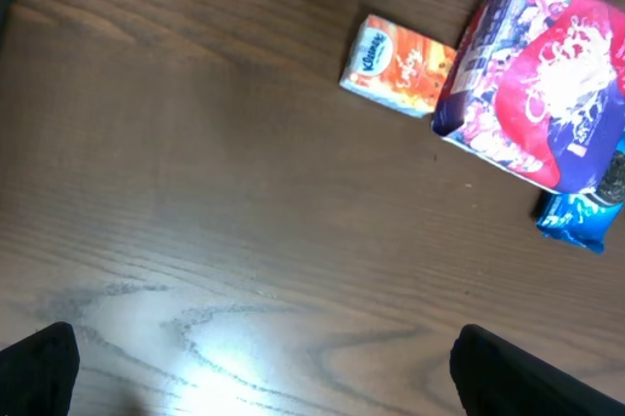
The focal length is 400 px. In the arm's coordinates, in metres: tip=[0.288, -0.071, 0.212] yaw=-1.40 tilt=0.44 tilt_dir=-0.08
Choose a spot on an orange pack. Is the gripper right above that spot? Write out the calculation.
Orange pack: pixel (398, 67)
Going straight down, the gripper lands at: (229, 240)
Gap right in the image ≈ 0.124 m
Gap up in the image ≈ 0.133 m
Image right, in the arm's axes = (cos(yaw), sin(yaw)) = (cos(-1.40), sin(-1.40)) = (0.170, -0.985)
Image up, in the arm's axes = (-sin(yaw), cos(yaw)) = (0.985, 0.170)
Move = gap right × image right + gap up × image up = 0.124 × (0.170, -0.985) + 0.133 × (0.985, 0.170) = (0.152, -0.100) m
Goal = tip + move = (0.288, -0.071) + (0.152, -0.100) = (0.440, -0.171) m
Length of the move = √(0.152² + (-0.100)²) = 0.182 m
Lined up (within 0.02 m)? 0.182 ≥ 0.02, so no
